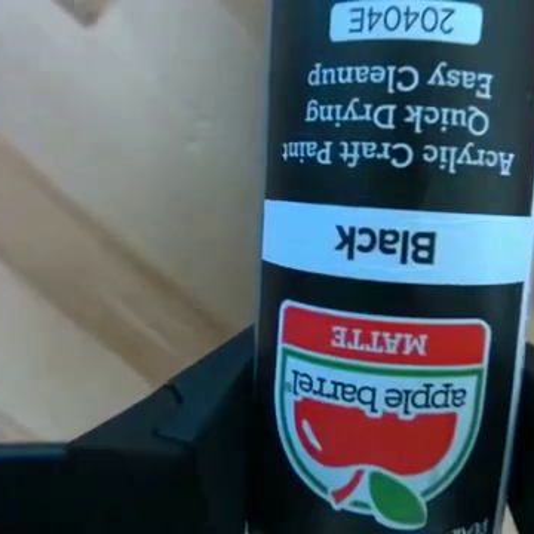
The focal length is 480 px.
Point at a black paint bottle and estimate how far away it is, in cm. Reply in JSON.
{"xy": [413, 80], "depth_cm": 6.1}
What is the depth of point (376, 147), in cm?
6.3
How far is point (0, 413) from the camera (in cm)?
12.4
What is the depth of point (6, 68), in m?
0.11
